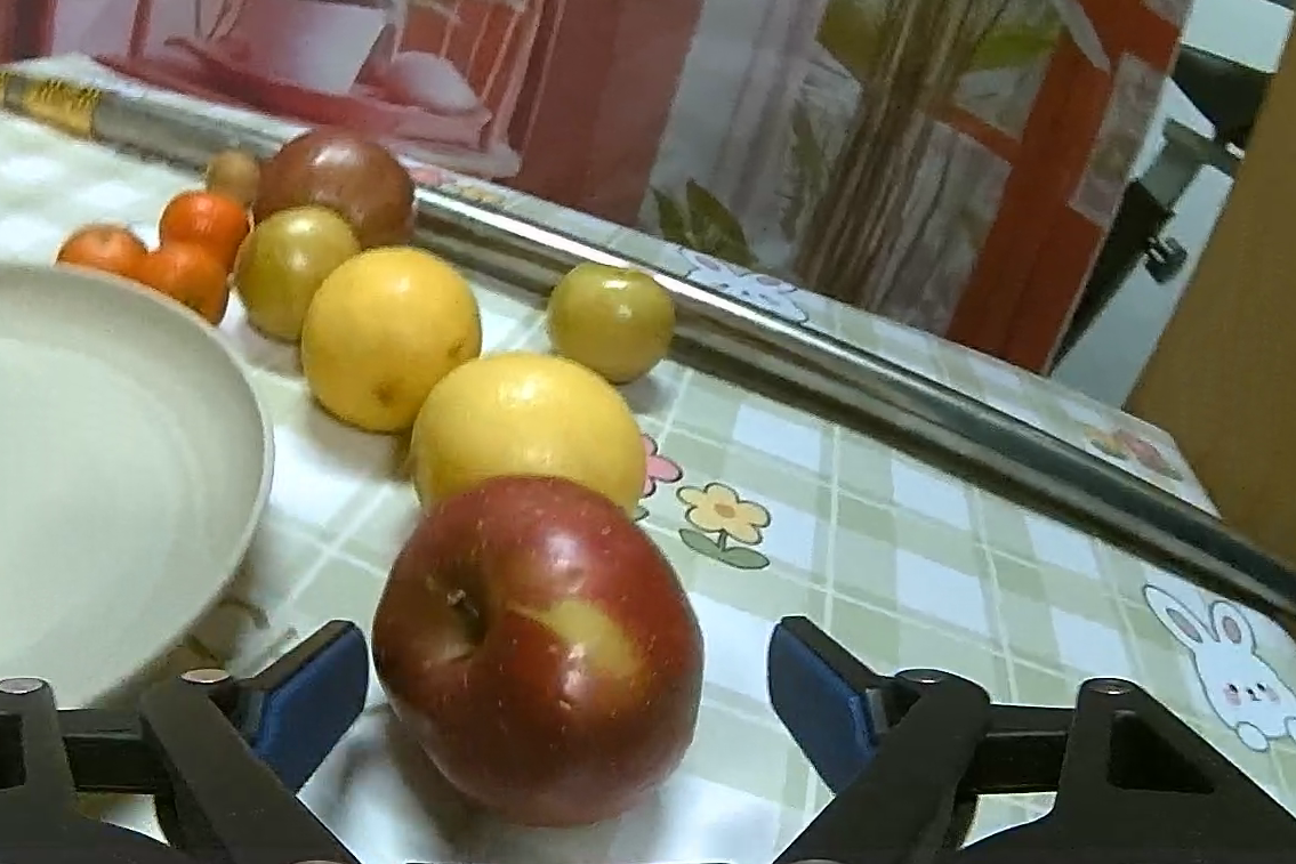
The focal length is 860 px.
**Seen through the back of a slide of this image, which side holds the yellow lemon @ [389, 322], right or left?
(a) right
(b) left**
a

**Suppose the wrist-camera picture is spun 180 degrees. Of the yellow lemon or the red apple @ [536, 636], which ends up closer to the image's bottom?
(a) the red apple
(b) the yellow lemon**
b

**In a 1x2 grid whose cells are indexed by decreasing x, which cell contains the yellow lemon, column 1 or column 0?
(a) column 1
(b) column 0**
a

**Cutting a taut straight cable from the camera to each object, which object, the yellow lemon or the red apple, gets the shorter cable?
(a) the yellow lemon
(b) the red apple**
b

